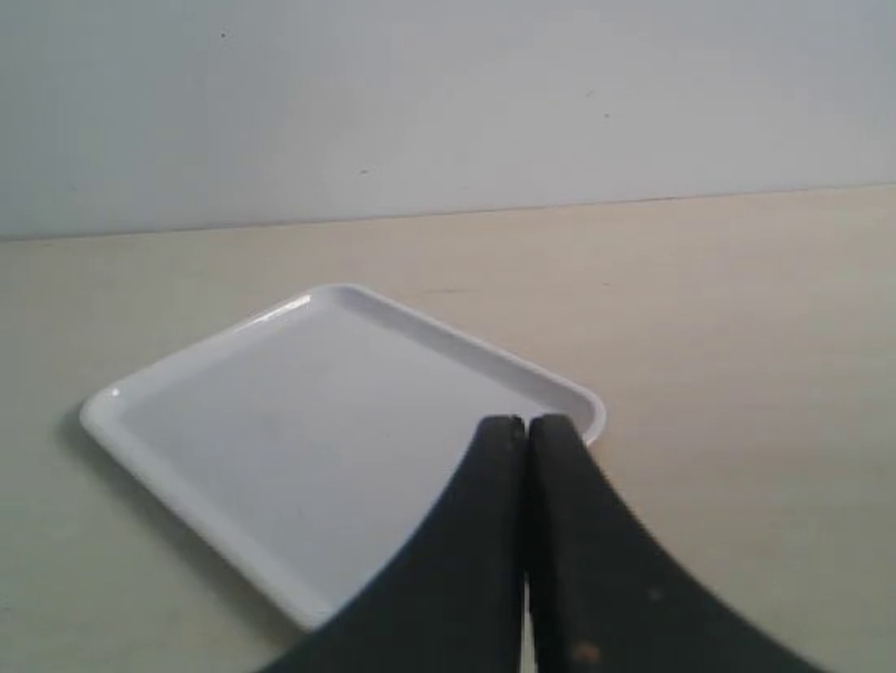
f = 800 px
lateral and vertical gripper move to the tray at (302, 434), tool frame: 12.0 cm to the left / 17.9 cm down.
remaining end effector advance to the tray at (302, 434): 28.7 cm.
